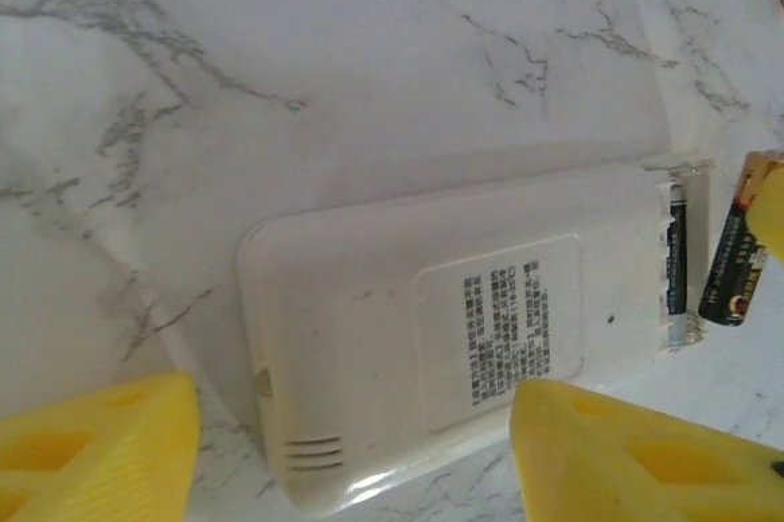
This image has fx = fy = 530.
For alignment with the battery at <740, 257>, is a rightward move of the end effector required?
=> yep
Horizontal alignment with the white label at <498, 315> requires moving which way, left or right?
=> right
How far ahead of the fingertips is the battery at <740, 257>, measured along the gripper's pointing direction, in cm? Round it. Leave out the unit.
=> 4
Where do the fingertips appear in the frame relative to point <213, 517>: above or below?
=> above
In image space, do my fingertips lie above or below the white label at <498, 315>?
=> below
